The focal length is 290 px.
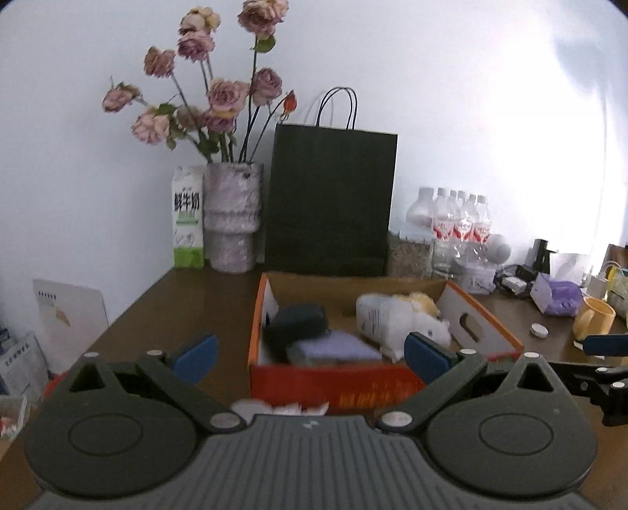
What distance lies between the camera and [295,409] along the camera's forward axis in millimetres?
268

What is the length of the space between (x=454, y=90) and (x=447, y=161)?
0.198m

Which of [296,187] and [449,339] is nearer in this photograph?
[449,339]

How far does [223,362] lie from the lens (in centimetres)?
35.5

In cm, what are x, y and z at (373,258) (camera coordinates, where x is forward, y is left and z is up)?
(61.9, -13.3, 0.9)

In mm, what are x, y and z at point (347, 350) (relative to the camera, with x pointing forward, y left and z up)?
(305, -38, -94)

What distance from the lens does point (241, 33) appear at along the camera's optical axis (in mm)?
548

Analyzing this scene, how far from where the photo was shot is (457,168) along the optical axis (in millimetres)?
665

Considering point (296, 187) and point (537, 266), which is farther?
point (537, 266)

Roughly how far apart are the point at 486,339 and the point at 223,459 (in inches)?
16.60

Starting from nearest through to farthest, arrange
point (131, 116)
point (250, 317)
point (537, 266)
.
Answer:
point (250, 317) < point (131, 116) < point (537, 266)

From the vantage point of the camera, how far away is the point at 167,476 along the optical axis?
0.122 ft

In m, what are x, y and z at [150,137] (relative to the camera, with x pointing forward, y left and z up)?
(0.437, 0.290, 0.226)

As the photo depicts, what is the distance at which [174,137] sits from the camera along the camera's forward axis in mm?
493

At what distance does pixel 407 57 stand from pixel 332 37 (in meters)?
0.192

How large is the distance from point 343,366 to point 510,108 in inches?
32.53

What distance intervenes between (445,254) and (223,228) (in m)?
0.513

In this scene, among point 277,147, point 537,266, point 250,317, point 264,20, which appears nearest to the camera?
point 264,20

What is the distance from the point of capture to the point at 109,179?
0.672m

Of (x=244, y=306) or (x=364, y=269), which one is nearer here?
(x=244, y=306)

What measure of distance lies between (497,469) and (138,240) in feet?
2.875

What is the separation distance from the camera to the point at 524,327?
472 mm

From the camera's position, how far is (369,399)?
0.277m
